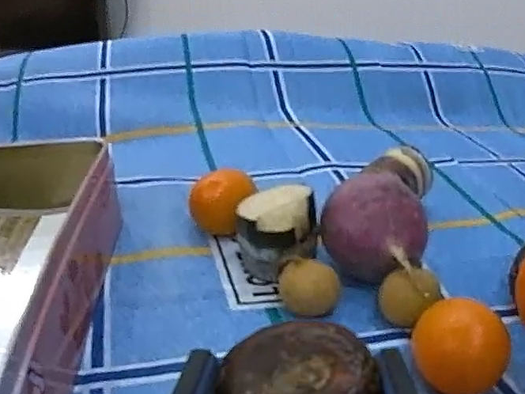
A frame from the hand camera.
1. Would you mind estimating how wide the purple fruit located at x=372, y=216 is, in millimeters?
My estimate is 48 millimeters.
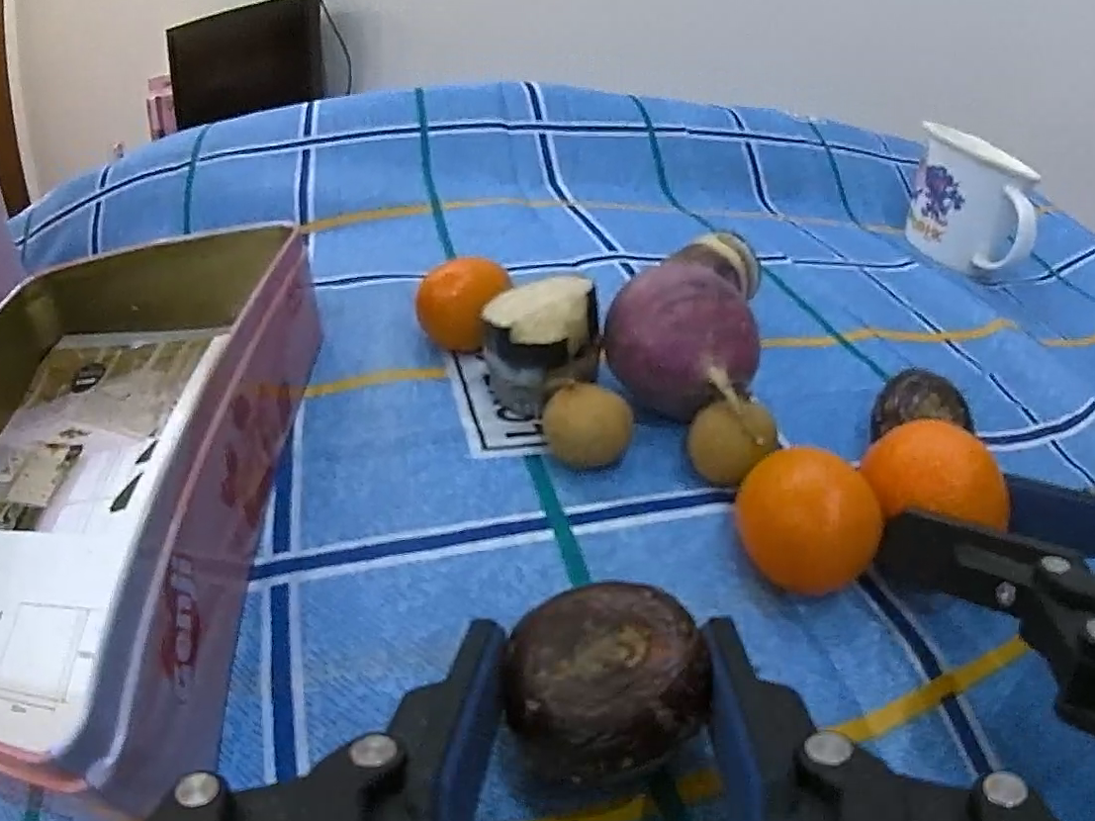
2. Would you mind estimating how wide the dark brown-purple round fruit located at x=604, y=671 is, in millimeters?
My estimate is 37 millimeters.
